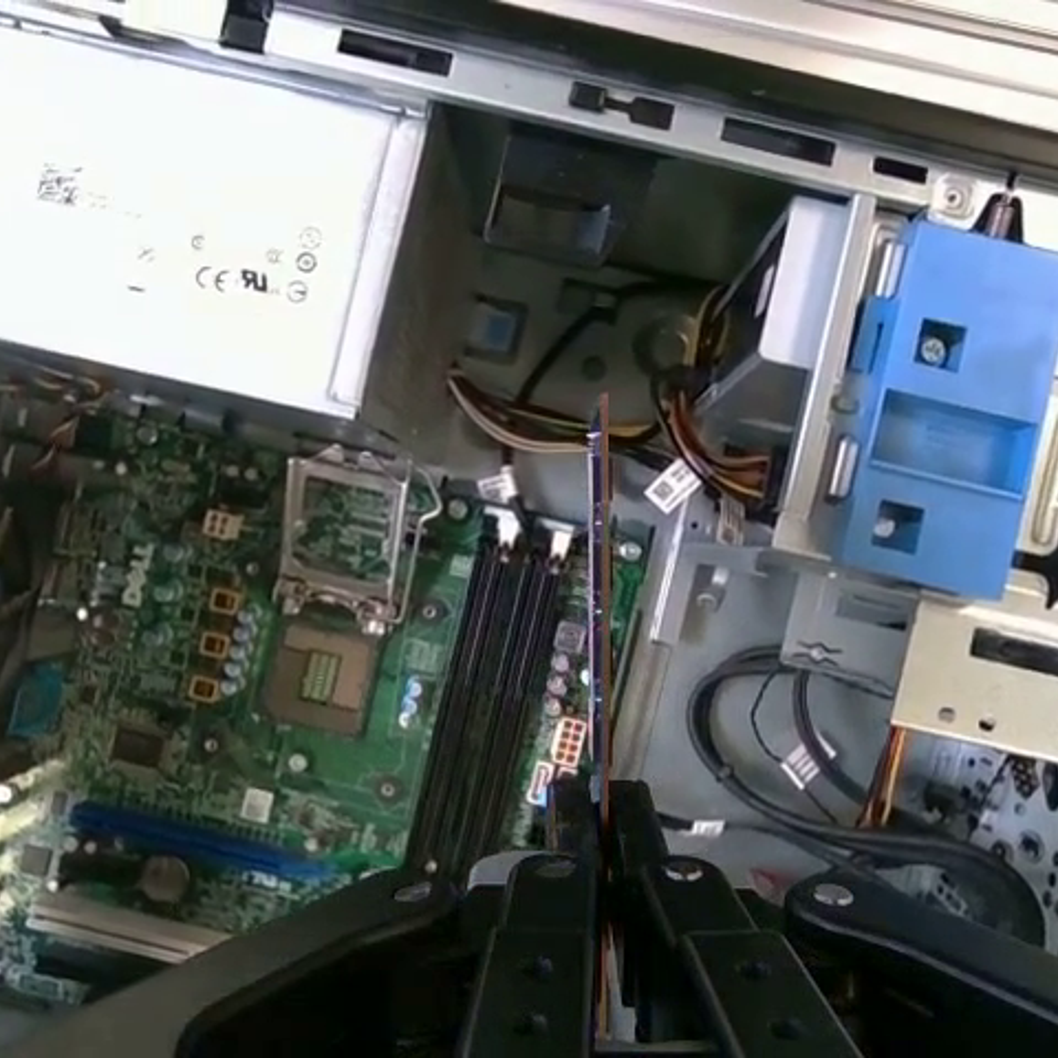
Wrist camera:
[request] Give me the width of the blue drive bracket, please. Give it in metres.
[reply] 0.045 m.
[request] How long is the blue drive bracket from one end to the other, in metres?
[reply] 0.082 m.
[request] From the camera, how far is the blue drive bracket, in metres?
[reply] 0.199 m.
